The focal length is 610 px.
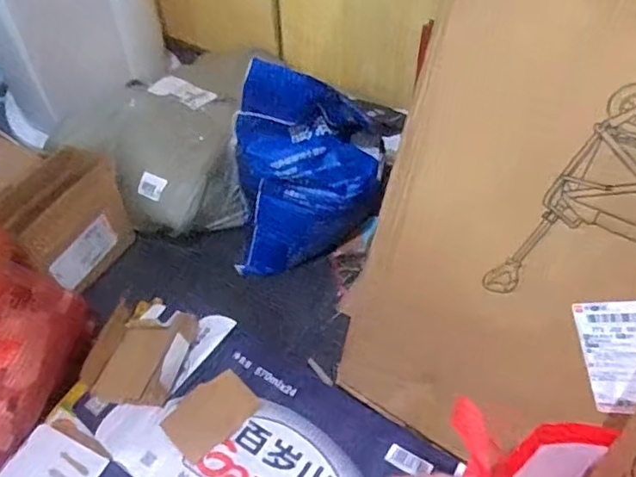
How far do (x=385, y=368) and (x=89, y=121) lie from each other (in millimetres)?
778

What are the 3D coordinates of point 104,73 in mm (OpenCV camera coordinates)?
(-424, -327, 1214)

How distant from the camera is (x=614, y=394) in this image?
633 millimetres

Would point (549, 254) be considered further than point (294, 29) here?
No

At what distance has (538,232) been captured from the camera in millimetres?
620

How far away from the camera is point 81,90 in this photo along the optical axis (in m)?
1.22

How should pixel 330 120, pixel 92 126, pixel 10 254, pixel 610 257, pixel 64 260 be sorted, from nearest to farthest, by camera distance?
pixel 610 257 < pixel 10 254 < pixel 330 120 < pixel 64 260 < pixel 92 126

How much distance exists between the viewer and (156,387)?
853mm

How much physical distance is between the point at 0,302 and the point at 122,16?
0.63 meters

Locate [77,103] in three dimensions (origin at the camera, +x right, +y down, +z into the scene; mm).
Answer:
(-479, -269, 1221)

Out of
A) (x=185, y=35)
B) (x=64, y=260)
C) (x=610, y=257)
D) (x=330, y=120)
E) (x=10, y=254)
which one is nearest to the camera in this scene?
(x=610, y=257)

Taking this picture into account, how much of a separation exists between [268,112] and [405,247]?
32.0 cm

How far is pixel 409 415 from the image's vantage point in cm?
81.0

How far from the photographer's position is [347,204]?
985 millimetres

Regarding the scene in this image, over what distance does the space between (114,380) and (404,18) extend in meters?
0.77

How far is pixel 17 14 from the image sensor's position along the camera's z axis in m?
1.13

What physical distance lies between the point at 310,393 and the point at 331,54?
727mm

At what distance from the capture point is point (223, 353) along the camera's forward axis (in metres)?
0.91

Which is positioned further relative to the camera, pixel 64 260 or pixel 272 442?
pixel 64 260

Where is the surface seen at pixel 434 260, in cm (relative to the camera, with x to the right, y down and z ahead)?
(13.9, 2.6, 72.3)

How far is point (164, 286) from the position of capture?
1089mm

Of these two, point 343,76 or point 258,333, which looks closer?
point 258,333

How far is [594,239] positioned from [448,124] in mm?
188
